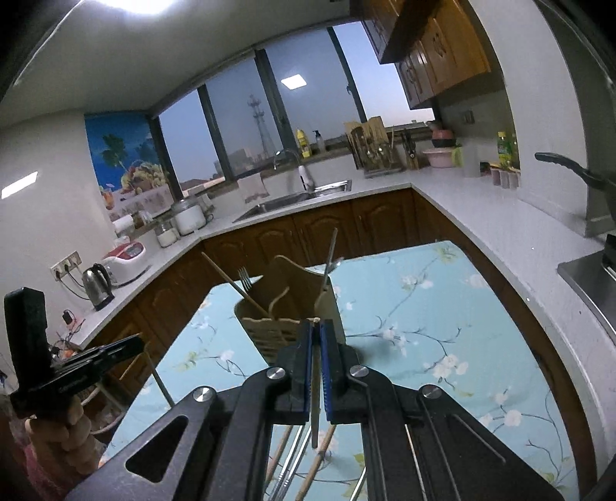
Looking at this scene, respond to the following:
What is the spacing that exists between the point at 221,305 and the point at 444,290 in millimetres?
596

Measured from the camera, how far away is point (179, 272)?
4.401 feet

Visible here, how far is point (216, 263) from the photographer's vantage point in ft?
5.383

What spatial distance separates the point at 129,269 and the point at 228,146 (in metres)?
1.456

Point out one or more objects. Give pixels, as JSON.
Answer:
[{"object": "fork", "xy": [245, 278]}]

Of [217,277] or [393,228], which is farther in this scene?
[217,277]

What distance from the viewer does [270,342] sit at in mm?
373

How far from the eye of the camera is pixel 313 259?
1.501 meters

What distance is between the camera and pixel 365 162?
4.912ft

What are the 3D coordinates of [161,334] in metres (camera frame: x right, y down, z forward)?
(-0.851, 0.391, 1.098)

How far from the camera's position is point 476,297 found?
1.268 feet

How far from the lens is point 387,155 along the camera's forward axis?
1453 mm

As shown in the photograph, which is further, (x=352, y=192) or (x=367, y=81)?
(x=367, y=81)

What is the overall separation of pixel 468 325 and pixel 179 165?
2.669m

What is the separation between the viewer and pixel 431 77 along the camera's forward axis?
84.6cm

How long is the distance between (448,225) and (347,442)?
0.725m

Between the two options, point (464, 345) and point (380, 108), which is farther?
point (380, 108)

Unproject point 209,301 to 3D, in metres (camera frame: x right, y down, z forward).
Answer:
(-0.339, 0.119, 0.718)
